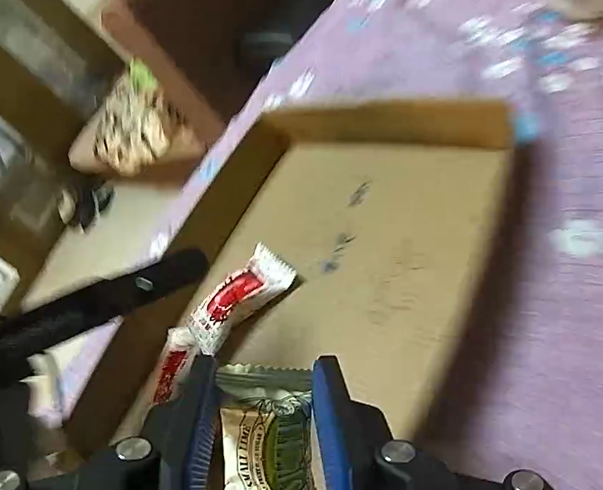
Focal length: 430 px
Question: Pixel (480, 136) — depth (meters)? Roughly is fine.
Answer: 0.23 meters

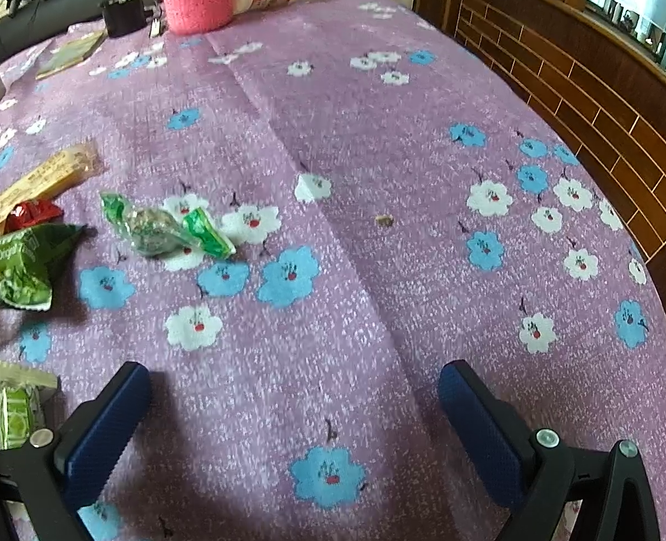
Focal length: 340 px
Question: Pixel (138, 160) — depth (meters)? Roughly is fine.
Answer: 0.16 meters

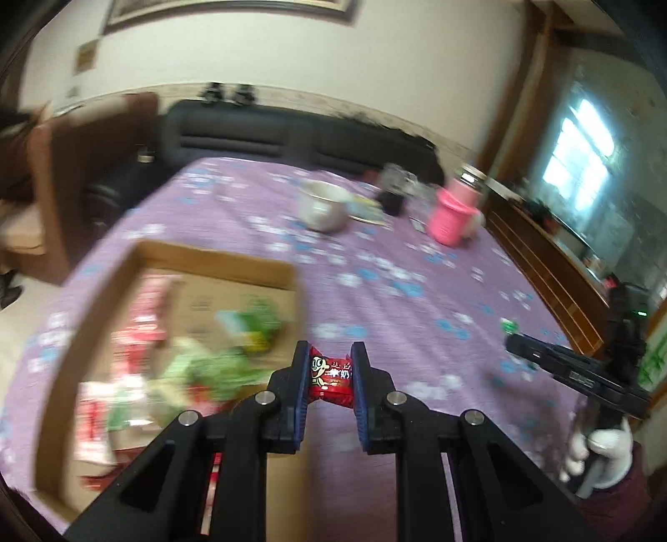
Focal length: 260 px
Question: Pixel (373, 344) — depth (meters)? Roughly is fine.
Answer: 0.28 meters

